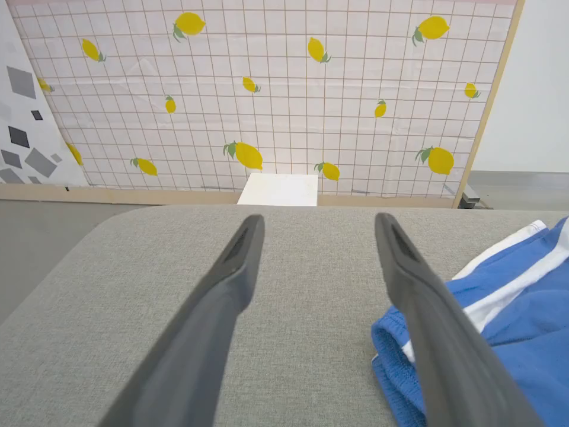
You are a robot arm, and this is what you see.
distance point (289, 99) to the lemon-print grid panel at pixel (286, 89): 26 mm
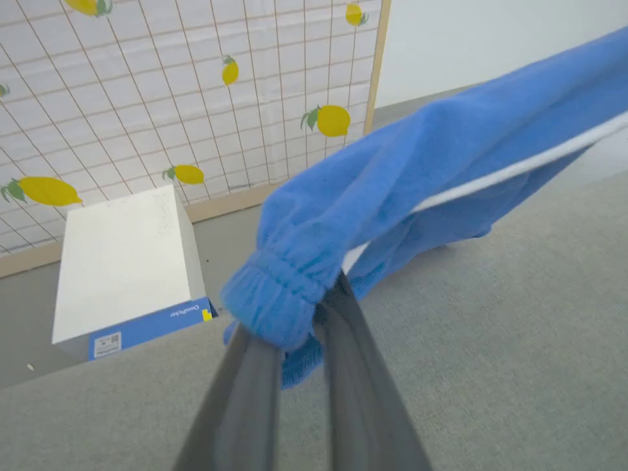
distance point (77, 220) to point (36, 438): 512 mm
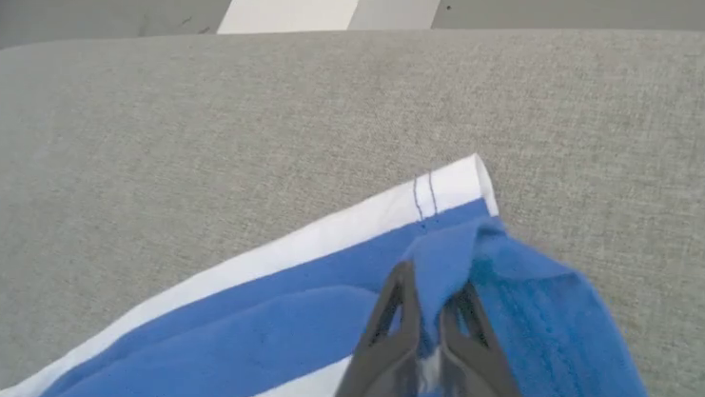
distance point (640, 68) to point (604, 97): 16 mm
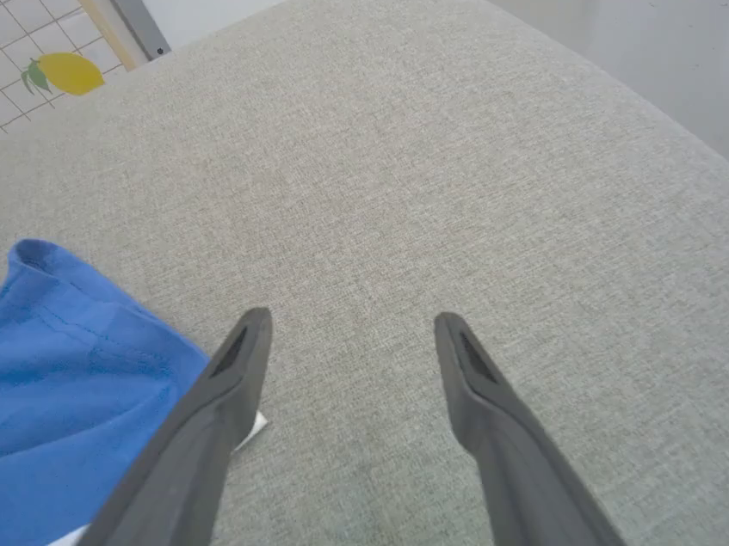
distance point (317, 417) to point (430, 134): 144 mm
